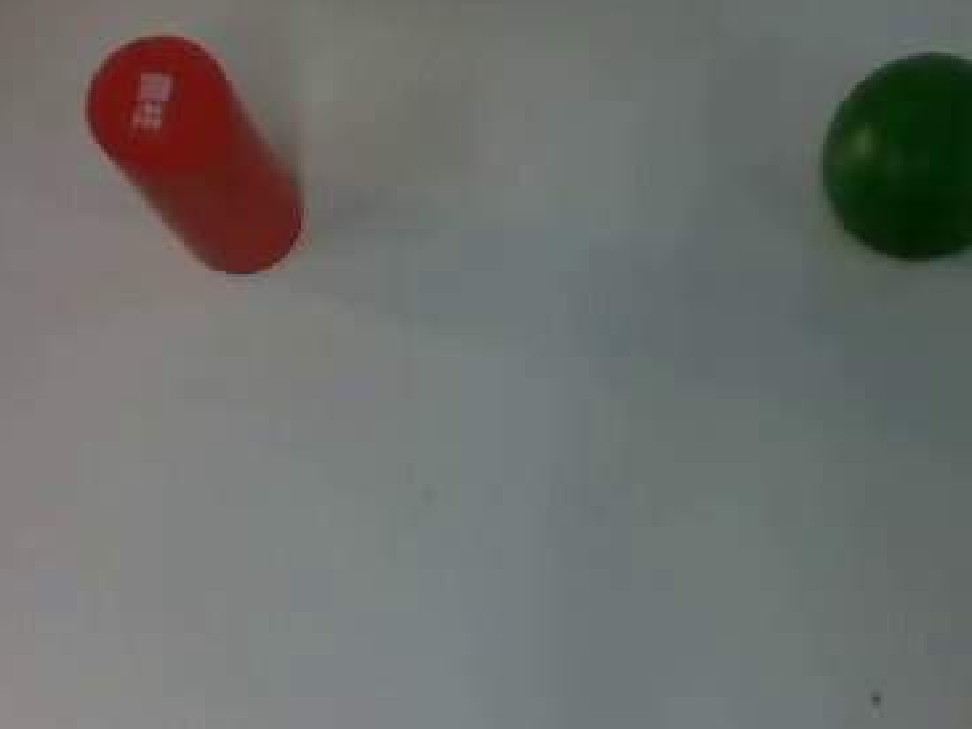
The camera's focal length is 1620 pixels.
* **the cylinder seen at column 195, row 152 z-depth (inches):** 13
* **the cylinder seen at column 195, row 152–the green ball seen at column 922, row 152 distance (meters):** 0.15
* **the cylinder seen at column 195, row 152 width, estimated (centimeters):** 3
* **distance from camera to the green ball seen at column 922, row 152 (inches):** 14
